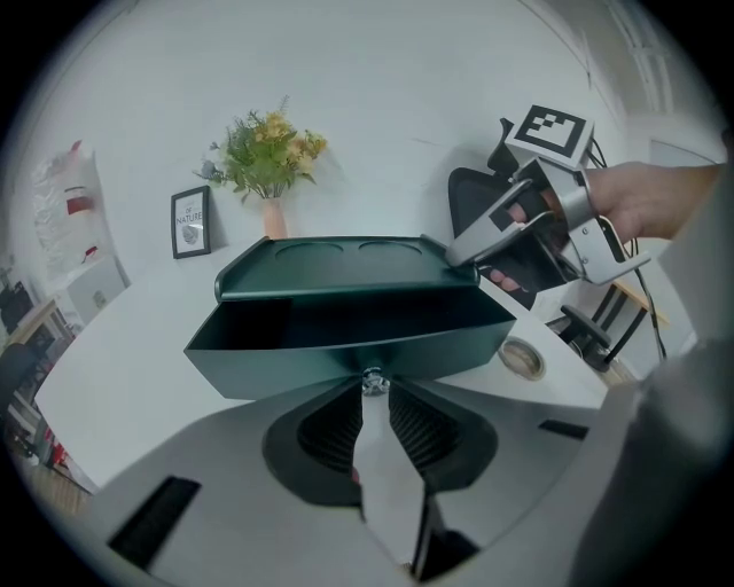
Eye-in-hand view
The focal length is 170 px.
- how far away is the spot at pixel (419, 271) from the camera in this shot
Round it.
- 0.16 metres.
- closer to camera: the spot at pixel (518, 376) or the spot at pixel (405, 204)?
- The spot at pixel (518, 376).
- What is the direct line distance between the spot at pixel (518, 376) and the spot at pixel (320, 287)? Round it.
- 0.22 metres.
- Between the spot at pixel (470, 178) and the spot at pixel (350, 250), how far is it? Round it.
- 0.50 metres.
- Give me the direct distance from the spot at pixel (405, 204) to the spot at pixel (343, 366). Round it.
- 0.53 metres.
